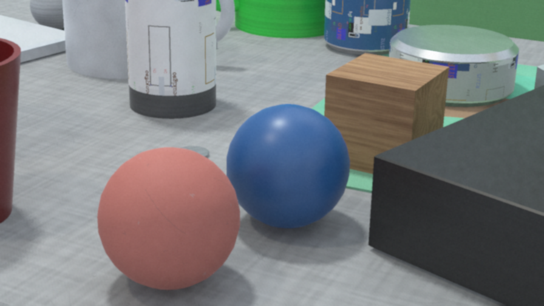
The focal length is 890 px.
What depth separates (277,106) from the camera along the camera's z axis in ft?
1.321

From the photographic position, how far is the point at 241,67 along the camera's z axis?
65.4 centimetres

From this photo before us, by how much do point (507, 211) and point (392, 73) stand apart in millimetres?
148

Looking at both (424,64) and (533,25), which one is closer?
(424,64)

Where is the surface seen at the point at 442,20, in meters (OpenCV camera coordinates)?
(0.209, -0.162, 1.098)

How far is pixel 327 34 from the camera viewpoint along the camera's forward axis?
69.8 centimetres

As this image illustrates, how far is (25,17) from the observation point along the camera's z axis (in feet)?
2.566

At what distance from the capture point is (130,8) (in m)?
0.535

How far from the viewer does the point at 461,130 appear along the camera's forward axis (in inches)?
16.12

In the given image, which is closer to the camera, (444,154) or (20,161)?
(444,154)

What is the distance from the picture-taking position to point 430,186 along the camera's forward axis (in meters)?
0.363

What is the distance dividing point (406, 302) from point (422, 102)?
0.134m

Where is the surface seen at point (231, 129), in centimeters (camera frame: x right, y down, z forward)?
(-2.5, -1.4, 53.5)

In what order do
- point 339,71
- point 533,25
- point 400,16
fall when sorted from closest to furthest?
point 339,71
point 400,16
point 533,25

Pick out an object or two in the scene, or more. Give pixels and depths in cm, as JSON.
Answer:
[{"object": "can", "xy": [467, 59], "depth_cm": 56.1}, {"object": "block", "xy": [384, 104], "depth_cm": 45.5}, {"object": "ball", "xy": [168, 218], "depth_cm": 33.0}]

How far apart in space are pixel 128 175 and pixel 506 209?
145 millimetres

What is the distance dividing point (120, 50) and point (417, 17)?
0.580 m

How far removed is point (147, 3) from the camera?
52.4cm
